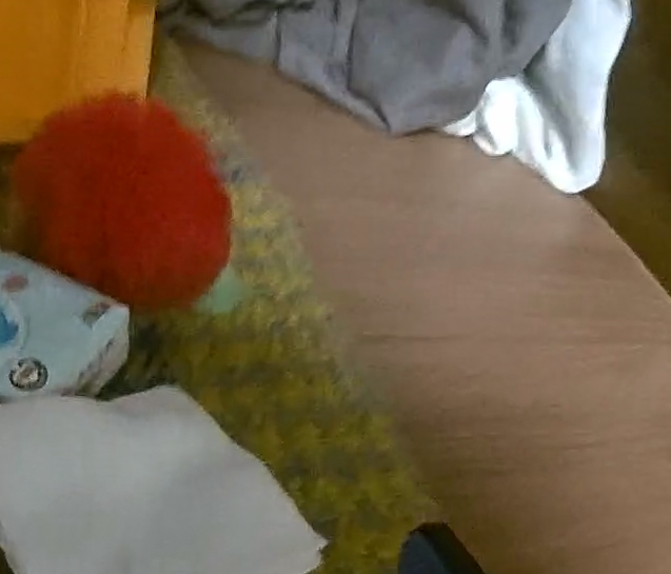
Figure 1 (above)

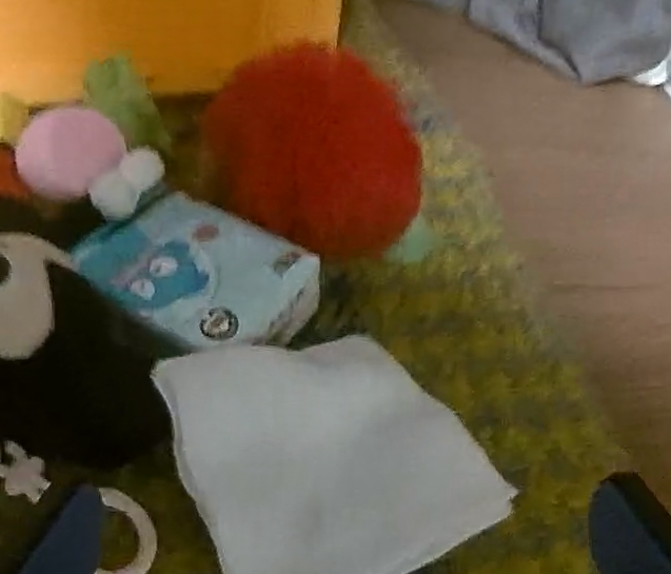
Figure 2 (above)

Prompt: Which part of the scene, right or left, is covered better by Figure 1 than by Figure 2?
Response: right

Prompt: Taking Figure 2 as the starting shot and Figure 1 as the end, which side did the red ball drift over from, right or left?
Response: right

